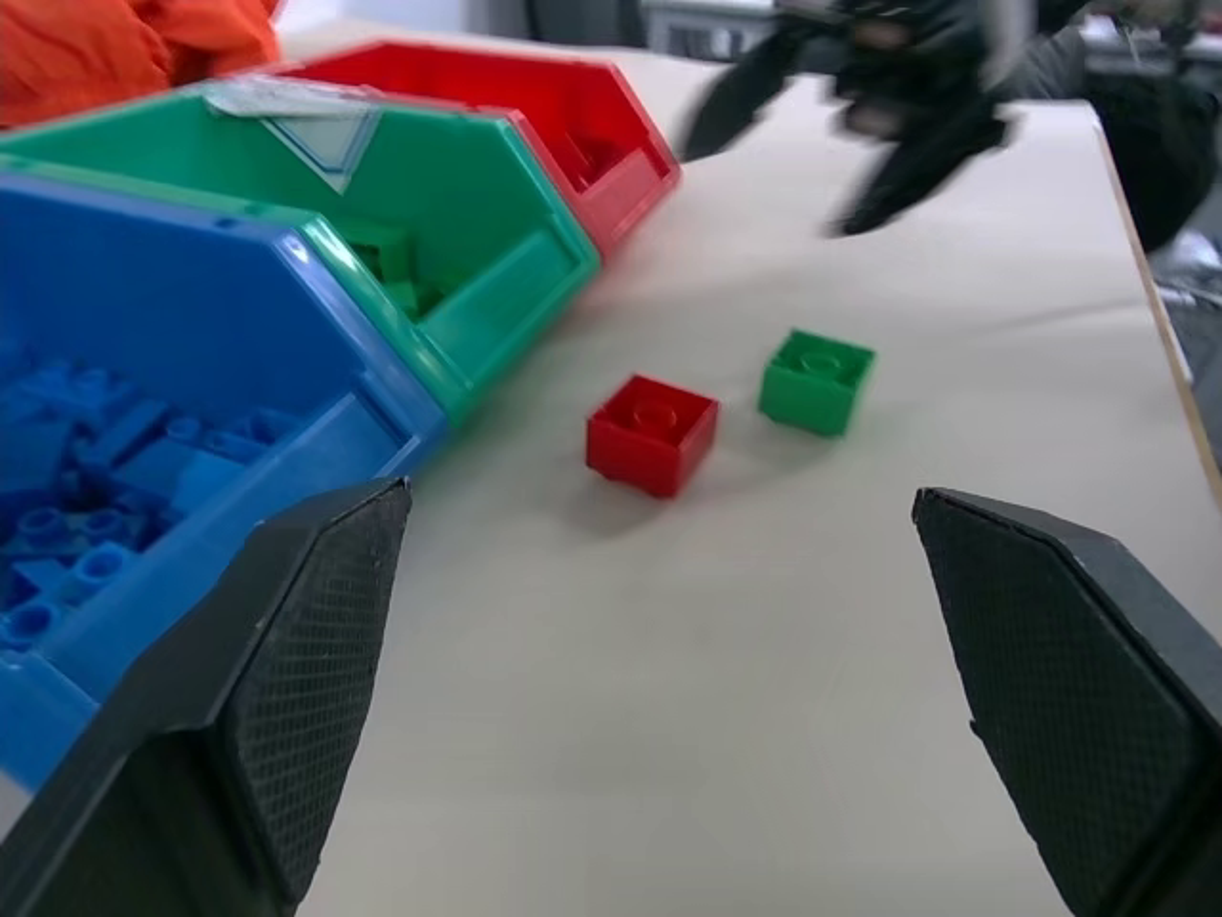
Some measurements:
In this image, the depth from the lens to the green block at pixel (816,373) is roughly twenty-four centimetres.
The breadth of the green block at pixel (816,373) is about three centimetres.
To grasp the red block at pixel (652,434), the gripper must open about four centimetres.
